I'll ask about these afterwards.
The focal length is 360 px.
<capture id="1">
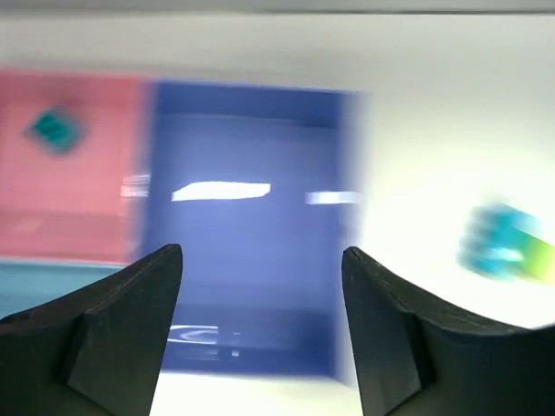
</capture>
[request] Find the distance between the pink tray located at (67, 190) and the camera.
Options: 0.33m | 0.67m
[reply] 0.33m
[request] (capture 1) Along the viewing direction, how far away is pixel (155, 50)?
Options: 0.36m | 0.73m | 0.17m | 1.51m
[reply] 0.36m
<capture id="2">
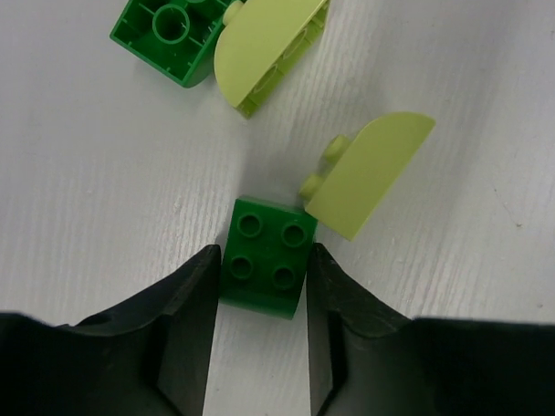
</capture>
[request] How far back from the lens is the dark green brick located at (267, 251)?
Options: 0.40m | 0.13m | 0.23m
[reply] 0.13m
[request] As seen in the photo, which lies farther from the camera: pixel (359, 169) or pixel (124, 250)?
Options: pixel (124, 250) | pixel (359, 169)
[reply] pixel (124, 250)
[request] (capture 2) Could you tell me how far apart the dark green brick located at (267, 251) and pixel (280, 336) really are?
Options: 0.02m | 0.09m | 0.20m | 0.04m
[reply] 0.04m
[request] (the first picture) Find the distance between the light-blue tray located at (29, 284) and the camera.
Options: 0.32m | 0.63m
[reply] 0.32m
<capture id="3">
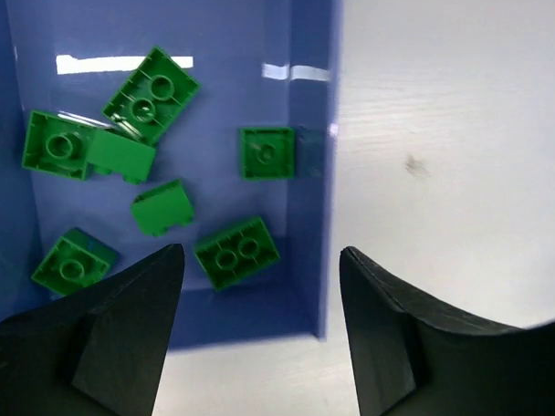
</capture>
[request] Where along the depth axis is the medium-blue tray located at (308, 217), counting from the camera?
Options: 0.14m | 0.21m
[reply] 0.21m
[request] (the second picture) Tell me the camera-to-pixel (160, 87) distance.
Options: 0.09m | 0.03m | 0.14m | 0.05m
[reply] 0.14m
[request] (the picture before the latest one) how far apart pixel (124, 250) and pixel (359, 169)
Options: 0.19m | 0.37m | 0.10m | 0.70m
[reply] 0.10m
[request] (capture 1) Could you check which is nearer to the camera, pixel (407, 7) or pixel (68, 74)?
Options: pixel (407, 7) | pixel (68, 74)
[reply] pixel (68, 74)
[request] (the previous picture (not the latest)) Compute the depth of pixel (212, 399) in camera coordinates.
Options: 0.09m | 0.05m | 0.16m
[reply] 0.16m
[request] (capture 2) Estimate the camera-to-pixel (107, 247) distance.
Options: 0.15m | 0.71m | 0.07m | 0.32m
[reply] 0.15m
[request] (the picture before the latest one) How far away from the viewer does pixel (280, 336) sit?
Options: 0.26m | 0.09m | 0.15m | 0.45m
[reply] 0.15m
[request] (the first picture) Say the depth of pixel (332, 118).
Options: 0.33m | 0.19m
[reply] 0.33m
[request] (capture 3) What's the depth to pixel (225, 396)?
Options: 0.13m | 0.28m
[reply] 0.28m
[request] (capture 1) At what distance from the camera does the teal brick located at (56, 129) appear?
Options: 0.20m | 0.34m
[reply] 0.34m
